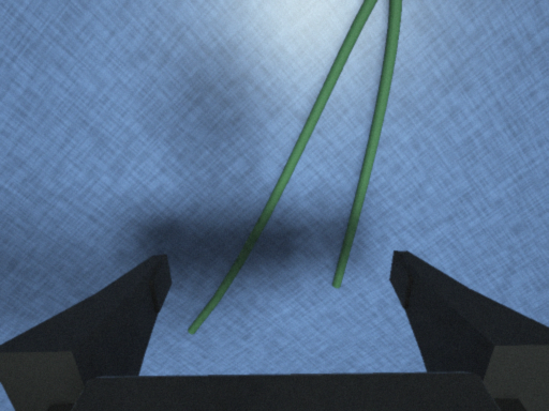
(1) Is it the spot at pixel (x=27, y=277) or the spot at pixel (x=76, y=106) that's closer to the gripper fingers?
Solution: the spot at pixel (x=76, y=106)
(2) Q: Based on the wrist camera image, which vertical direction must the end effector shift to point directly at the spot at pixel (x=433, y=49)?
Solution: up
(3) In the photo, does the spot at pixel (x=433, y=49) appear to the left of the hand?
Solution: no
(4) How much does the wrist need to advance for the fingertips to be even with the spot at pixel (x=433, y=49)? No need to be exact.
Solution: 8 centimeters
